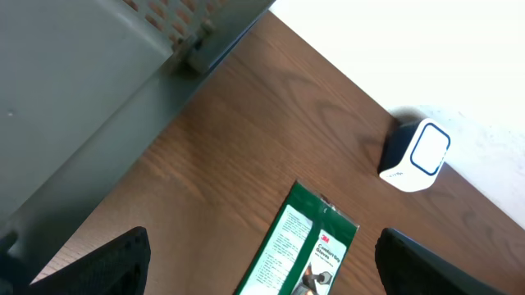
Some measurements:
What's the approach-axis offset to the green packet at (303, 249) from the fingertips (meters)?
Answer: Still 0.226 m.
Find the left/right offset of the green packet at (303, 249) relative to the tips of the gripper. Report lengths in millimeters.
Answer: 61 mm right, approximately.
